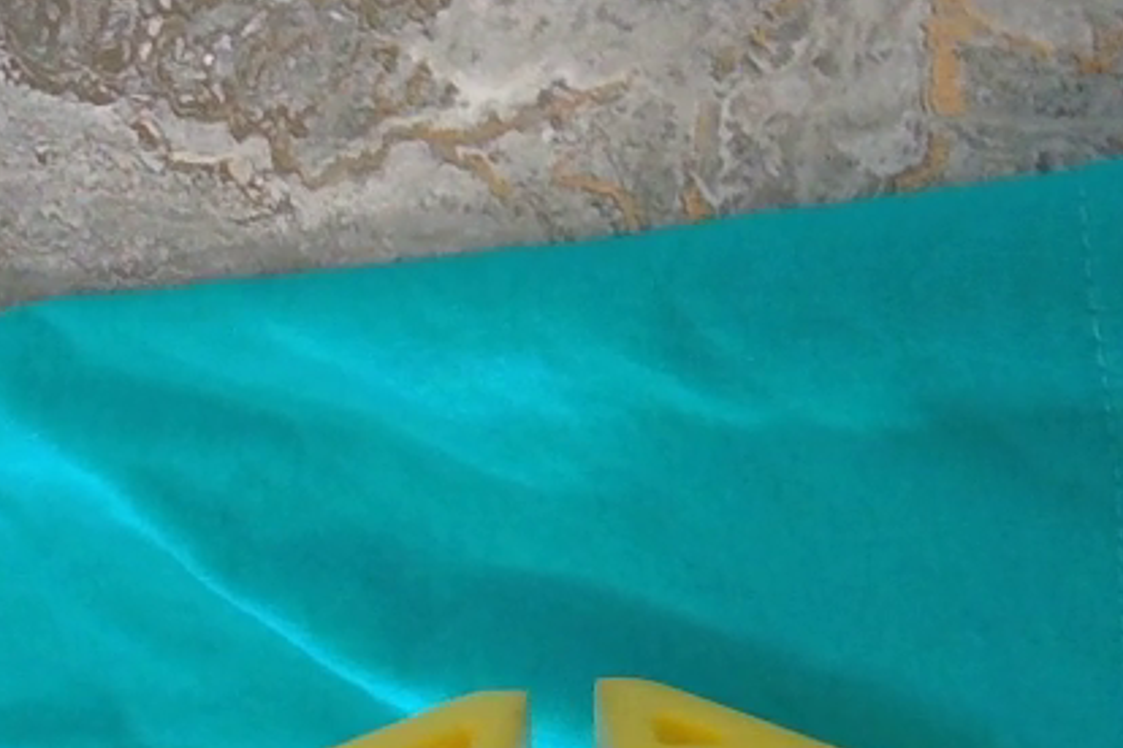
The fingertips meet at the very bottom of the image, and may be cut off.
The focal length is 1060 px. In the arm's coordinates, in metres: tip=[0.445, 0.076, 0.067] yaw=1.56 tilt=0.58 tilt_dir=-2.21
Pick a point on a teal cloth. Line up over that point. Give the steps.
Teal cloth: at (937, 481)
Going straight down, the gripper lands at: (718, 588)
Gap right in the image ~ 0.025 m
Gap up in the image ~ 0.016 m
Image right, in the arm's axes = (cos(yaw), sin(yaw)) = (cos(1.56), sin(1.56)) = (0.011, 1.000)
Image up, in the arm's axes = (-sin(yaw), cos(yaw)) = (-1.000, 0.011)
Move = gap right * image right + gap up * image up = 0.025 * (0.011, 1.000) + 0.016 * (-1.000, 0.011) = (-0.016, 0.025) m
New position = tip + move = (0.445, 0.076) + (-0.016, 0.025) = (0.429, 0.101) m
Length of the move = sqrt((-0.016)**2 + 0.025**2) = 0.030 m
Lined up before moving (within 0.02 m)? 0.030 >= 0.02, so no
